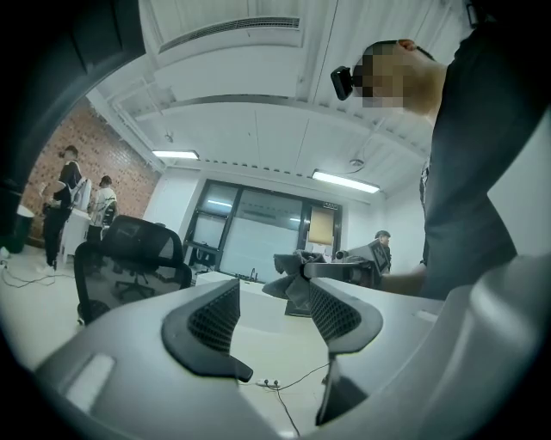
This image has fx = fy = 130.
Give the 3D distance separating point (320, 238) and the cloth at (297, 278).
299 centimetres
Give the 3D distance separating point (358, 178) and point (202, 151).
350 centimetres
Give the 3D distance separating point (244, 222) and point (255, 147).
167 centimetres
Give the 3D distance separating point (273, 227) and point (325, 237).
125 centimetres
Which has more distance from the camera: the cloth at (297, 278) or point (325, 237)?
point (325, 237)
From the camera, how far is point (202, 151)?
259 centimetres
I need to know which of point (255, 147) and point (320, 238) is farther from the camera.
point (320, 238)
